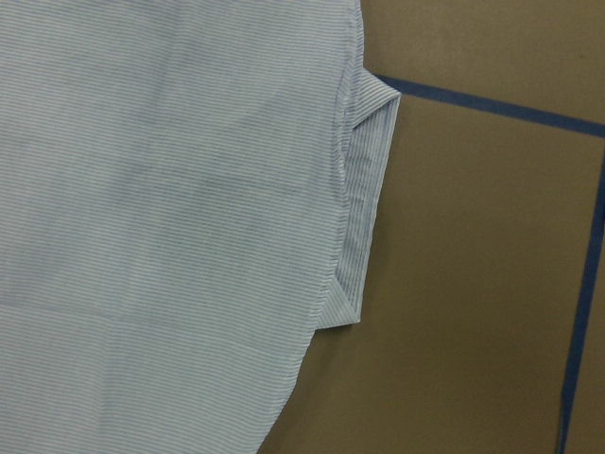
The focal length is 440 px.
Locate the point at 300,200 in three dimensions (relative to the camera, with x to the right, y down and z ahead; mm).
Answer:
(-2, -17, 296)

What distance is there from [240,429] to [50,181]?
20.5 cm

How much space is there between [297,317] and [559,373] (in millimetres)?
187

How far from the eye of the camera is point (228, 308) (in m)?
0.29

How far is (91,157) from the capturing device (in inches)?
11.42

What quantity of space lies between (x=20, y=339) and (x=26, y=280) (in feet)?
0.13

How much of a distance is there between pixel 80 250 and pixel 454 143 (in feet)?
0.87

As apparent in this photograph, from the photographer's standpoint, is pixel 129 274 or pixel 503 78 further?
pixel 503 78

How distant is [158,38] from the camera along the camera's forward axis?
0.30 meters

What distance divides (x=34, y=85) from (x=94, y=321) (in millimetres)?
164

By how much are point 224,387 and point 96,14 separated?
26.7cm

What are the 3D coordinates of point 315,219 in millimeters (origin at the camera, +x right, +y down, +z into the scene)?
(8, -4, 294)

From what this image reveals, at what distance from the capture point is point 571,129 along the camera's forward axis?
0.31m

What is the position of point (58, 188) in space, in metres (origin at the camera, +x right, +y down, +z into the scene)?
(-0.162, -0.024, 0.288)

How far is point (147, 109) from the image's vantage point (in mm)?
296

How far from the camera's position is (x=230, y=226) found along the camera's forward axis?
29.1 cm

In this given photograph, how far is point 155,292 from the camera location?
0.941 ft

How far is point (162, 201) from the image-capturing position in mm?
288

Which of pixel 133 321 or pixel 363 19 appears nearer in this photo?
pixel 133 321

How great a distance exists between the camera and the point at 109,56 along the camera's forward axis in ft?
0.97
